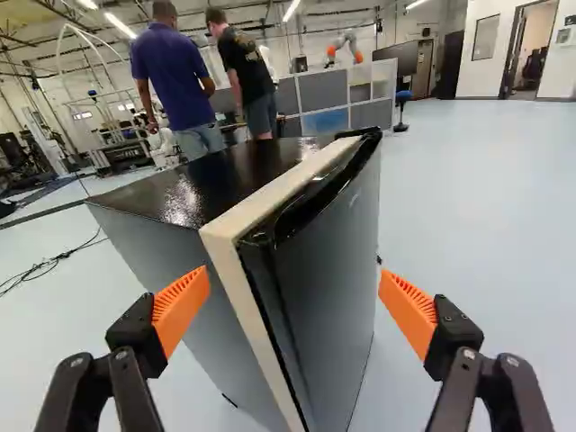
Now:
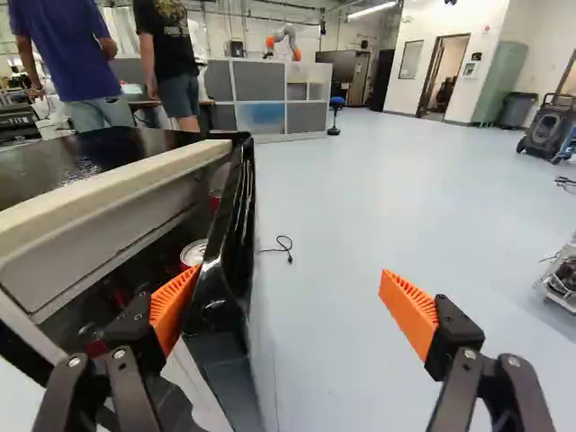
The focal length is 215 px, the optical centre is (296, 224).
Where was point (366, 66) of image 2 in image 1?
[430, 54]
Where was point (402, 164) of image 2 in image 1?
[493, 153]
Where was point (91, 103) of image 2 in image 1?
[197, 130]
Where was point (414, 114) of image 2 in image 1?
[496, 96]
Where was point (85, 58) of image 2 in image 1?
[192, 93]
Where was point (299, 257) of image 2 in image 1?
[388, 258]
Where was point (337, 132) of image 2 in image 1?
[405, 128]
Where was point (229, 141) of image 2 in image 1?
[360, 137]
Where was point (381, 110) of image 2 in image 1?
[453, 97]
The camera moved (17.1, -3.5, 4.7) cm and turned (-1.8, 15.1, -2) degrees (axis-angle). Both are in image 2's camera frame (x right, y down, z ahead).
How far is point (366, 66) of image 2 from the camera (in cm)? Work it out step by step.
Match in image 1: (430, 54)
Lens distortion: small
Corrected for the turn = (430, 54) rotated by (1.8, -15.1, 2) degrees = (368, 67)
Parallax in x = 368 - 366 = 2 px, too small to triangulate
Estimated depth ≈ 741.1 cm
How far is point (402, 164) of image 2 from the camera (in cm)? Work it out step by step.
Match in image 1: (493, 153)
Lens distortion: small
Corrected for the turn = (493, 153) rotated by (1.8, -15.1, 2) degrees = (411, 163)
Parallax in x = 411 - 402 = 9 px, too small to triangulate
Estimated depth ≈ 290.2 cm
